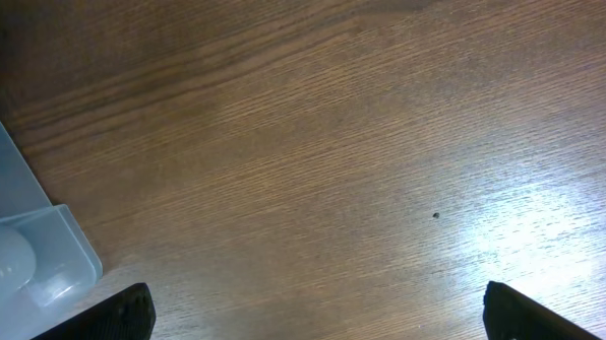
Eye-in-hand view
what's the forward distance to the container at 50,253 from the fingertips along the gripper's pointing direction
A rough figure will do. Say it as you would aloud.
Fifteen centimetres
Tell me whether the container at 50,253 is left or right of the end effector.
Left
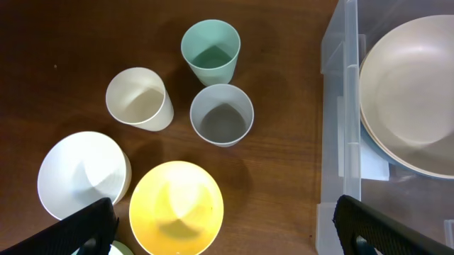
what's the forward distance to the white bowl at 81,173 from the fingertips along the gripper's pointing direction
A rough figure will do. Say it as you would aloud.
Twenty-one centimetres
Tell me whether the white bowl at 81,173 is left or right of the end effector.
Left
